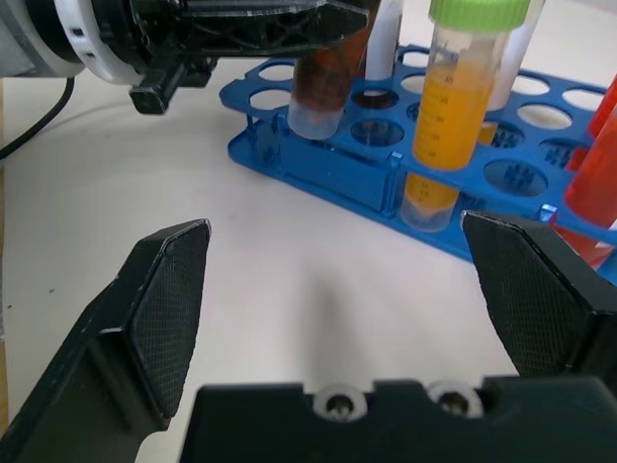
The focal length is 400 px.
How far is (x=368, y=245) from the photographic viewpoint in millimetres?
216

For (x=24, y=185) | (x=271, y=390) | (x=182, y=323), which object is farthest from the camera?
(x=24, y=185)

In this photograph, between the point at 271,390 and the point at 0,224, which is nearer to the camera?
the point at 271,390

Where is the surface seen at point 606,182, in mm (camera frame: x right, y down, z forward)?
(113, -19, 153)

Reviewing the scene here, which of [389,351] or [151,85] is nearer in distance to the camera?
[151,85]

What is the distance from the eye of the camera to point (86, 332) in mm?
60

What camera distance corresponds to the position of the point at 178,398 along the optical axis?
77 mm

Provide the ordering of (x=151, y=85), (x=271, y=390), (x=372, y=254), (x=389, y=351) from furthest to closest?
(x=372, y=254) > (x=389, y=351) > (x=151, y=85) > (x=271, y=390)

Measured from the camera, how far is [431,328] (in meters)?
0.181

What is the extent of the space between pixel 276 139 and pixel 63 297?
0.479 feet

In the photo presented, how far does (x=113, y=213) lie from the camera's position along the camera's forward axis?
9.13 inches

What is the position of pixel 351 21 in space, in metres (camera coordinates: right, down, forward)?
(0.016, -0.077, 0.145)

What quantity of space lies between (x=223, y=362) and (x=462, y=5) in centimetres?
16.3

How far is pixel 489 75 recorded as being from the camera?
157 millimetres

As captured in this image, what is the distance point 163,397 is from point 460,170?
0.164 meters

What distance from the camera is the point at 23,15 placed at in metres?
0.159

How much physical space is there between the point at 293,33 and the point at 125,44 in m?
0.069

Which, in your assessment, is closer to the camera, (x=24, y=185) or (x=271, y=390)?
(x=271, y=390)

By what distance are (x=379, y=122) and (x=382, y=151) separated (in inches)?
1.26

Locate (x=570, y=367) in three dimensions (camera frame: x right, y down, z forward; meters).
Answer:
(0.043, 0.022, 0.066)

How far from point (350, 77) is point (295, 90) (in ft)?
0.089

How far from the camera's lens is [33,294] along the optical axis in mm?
193

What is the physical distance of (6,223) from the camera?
0.231 metres
